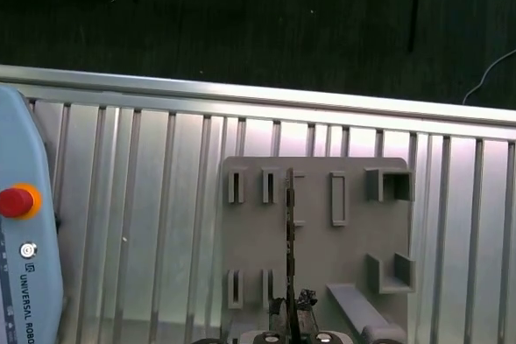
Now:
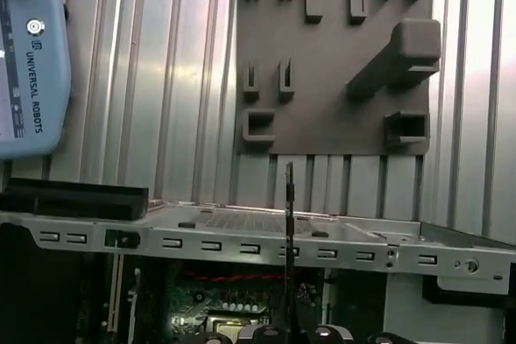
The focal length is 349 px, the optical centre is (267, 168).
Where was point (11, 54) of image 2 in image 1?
[5, 274]
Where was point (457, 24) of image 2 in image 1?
[436, 220]
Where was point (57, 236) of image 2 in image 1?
out of view
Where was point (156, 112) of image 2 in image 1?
[145, 313]
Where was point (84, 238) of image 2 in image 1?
out of view
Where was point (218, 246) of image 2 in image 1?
out of view
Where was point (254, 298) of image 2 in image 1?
out of view
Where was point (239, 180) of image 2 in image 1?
out of view
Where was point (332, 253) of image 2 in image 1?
out of view
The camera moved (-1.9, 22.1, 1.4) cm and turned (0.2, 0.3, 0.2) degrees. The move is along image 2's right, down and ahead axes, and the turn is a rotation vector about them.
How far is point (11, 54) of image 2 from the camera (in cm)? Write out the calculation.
In image 1: (5, 274)
Lens distortion: small
With the camera's turn undone = (5, 274) rotated by (-0.2, -0.3, -0.2) degrees = (2, 277)
Disparity in y = 277 − 54 = 223 px
Pixels from centre = 277 − 168 = 109 px
Depth = (focal length × move down − pixels from centre × move ahead) / disparity = (349 × 22.1 − 109 × 1.4) / 223 = (7712.9 − 152.6) / 223 = 7560.3 / 223 = 33.9 cm
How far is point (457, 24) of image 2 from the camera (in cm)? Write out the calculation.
In image 1: (436, 220)
Lens distortion: small
With the camera's turn undone = (436, 220) rotated by (-0.2, -0.3, -0.2) degrees = (434, 221)
Disparity in y = 221 − 24 = 197 px
Pixels from centre = 221 − 168 = 53 px
Depth = (focal length × move down − pixels from centre × move ahead) / disparity = (349 × 22.1 − 53 × 1.4) / 197 = (7712.9 − 74.2) / 197 = 7638.7 / 197 = 38.8 cm
